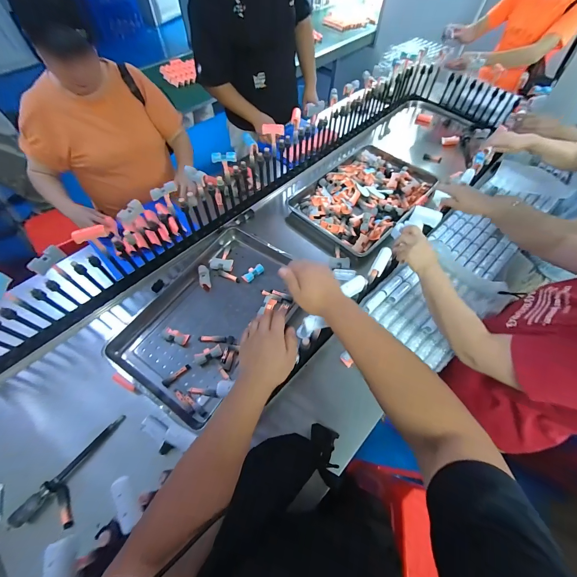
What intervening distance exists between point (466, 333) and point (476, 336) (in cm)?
2.1

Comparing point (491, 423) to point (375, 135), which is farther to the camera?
point (375, 135)

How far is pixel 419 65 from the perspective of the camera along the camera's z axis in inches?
57.56

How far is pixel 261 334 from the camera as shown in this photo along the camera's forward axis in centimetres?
49.7

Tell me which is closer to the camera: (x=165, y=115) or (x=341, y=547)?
(x=341, y=547)

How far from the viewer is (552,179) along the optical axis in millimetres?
1251

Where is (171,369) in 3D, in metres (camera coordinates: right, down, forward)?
(-0.340, 0.235, 0.797)

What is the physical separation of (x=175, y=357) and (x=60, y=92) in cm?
93.8

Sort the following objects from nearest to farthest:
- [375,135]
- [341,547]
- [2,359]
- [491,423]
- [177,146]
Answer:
[341,547]
[491,423]
[2,359]
[177,146]
[375,135]

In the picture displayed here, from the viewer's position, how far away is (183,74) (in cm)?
192.7

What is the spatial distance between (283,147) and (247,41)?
46.2 cm

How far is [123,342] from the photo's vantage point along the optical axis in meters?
0.83

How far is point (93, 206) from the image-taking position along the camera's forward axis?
47.72 inches

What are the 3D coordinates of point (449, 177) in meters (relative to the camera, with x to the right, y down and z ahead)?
(0.740, -0.513, 1.267)

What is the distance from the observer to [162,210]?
3.633 ft

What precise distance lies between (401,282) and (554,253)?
36.7cm

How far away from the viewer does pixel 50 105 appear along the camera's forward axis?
895 mm

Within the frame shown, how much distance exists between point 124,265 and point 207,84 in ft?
2.94

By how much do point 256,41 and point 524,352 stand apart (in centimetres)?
142.5

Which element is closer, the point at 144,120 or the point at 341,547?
the point at 341,547

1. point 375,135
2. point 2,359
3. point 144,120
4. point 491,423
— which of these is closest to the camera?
point 491,423

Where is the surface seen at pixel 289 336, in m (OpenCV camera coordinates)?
(0.001, 0.088, 0.498)

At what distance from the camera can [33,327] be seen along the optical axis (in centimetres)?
78.0
